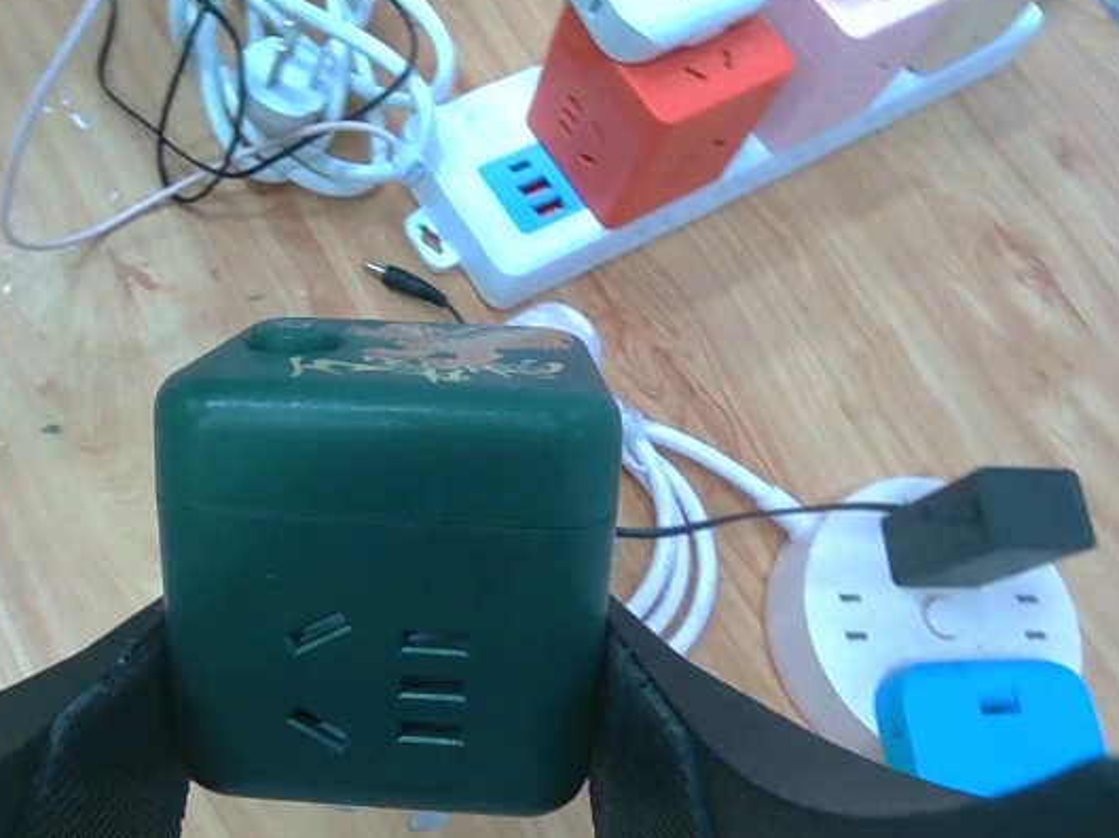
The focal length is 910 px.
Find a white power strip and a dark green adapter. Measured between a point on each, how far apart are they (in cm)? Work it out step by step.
White power strip: pixel (464, 233), depth ≈ 33.8 cm
Dark green adapter: pixel (388, 451), depth ≈ 10.3 cm
Difference across the image ≈ 9.2 cm
Depth difference = 33.8 − 10.3 = 23.5 cm
Distance = √(difference across the image² + depth difference²) = √(9.2² + 23.5²) = 25.2 cm
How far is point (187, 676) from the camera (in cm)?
11.4
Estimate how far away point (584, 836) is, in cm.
29.3
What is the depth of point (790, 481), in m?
0.346
